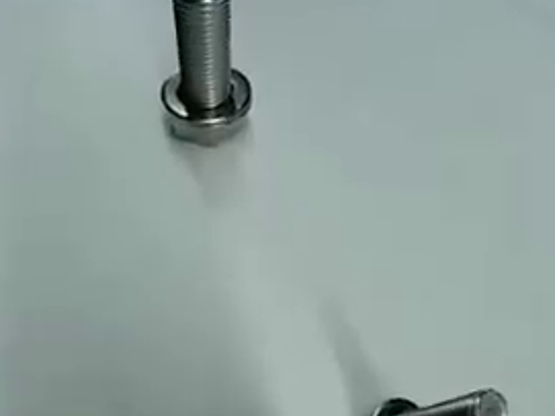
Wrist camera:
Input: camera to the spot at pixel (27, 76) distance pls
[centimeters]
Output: 19.8 centimeters
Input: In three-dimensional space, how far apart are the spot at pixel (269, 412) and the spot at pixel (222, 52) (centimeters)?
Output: 12.4 centimeters
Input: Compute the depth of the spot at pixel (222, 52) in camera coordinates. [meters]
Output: 0.148 meters
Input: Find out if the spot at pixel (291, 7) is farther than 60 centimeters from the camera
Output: No
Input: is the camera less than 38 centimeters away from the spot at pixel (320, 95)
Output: Yes
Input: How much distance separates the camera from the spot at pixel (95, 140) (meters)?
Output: 0.176 meters
